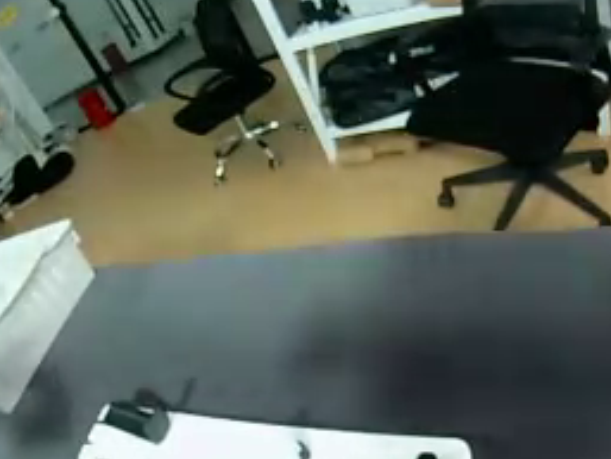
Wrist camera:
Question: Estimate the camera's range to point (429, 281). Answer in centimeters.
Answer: 36.6

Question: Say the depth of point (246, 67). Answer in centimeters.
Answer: 230.2

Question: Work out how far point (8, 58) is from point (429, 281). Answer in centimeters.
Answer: 555.5

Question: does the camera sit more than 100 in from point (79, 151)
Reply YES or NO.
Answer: YES

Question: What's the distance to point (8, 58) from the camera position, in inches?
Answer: 175.7

